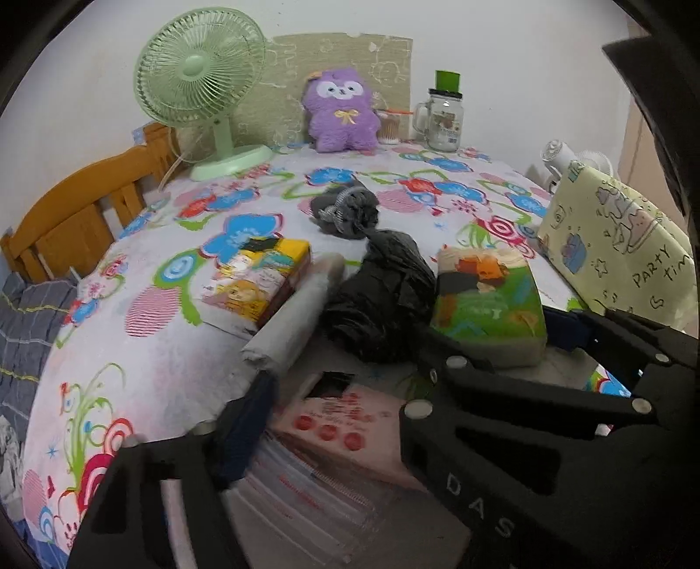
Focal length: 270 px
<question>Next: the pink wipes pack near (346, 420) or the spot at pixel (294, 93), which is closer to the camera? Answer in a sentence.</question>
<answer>Comparing the pink wipes pack near (346, 420) with the spot at pixel (294, 93), the nearer to the camera is the pink wipes pack near (346, 420).</answer>
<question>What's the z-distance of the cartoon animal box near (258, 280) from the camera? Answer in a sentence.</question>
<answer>Seen from the camera, the cartoon animal box near (258, 280) lies at a depth of 15.0 centimetres.</answer>
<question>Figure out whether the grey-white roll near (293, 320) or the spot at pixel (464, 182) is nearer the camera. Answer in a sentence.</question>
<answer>Between the spot at pixel (464, 182) and the grey-white roll near (293, 320), the one more in the foreground is the grey-white roll near (293, 320).</answer>
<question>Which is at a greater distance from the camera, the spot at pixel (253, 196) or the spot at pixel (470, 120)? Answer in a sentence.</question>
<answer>Seen from the camera, of the spot at pixel (253, 196) and the spot at pixel (470, 120) the further one is the spot at pixel (470, 120).</answer>
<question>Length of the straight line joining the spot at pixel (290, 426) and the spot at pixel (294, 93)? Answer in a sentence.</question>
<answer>Taking depth into account, the spot at pixel (290, 426) and the spot at pixel (294, 93) are 63.9 centimetres apart.</answer>
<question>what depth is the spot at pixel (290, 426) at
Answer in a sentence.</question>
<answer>The range from the camera to the spot at pixel (290, 426) is 10.1 centimetres.</answer>
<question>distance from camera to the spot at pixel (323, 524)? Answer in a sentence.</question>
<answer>The depth of the spot at pixel (323, 524) is 8.4 centimetres.</answer>
